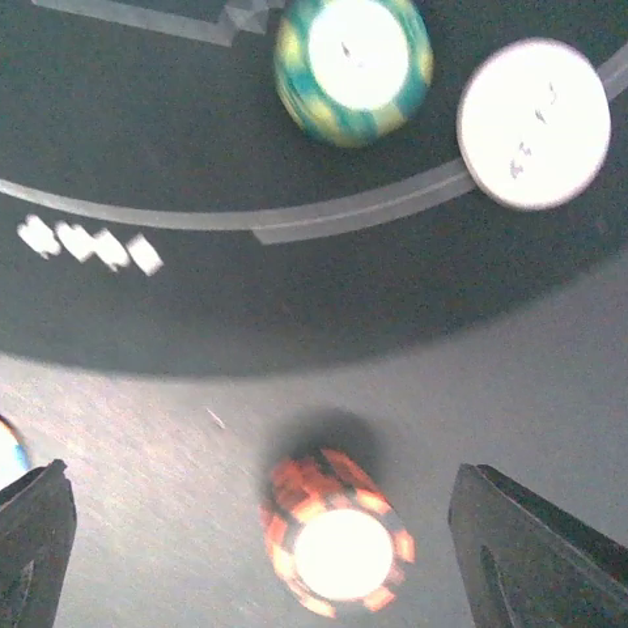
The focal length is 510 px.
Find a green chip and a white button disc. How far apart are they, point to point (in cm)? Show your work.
Green chip: at (352, 67), depth ≈ 13.8 cm
White button disc: at (534, 124), depth ≈ 15.8 cm
Gap across the image ≈ 6.1 cm
Depth gap = 15.8 - 13.8 = 2.0 cm
Total distance = √(gap across the image² + depth gap²) = √(6.1² + 2.0²) = 6.4 cm
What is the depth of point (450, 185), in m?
0.163
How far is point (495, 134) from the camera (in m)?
0.158
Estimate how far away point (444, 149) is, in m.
0.161
